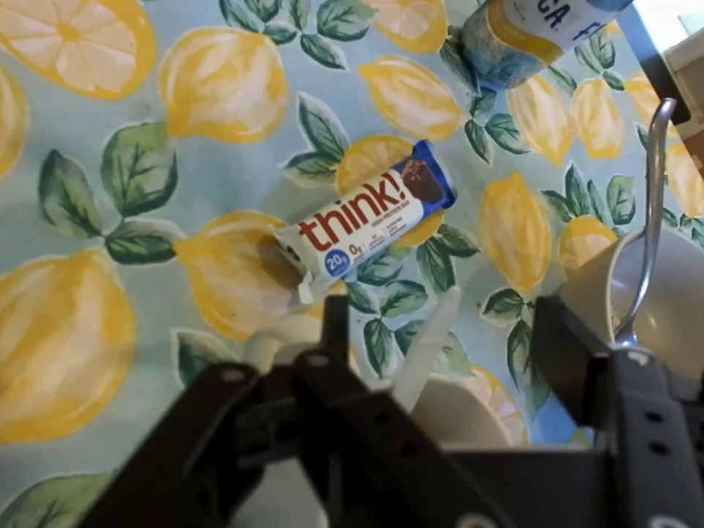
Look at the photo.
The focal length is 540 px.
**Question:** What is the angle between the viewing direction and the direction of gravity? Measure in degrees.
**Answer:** 34

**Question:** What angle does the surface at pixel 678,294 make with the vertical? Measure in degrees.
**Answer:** 25

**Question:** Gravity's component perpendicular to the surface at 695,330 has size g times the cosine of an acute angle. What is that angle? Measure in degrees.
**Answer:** 62

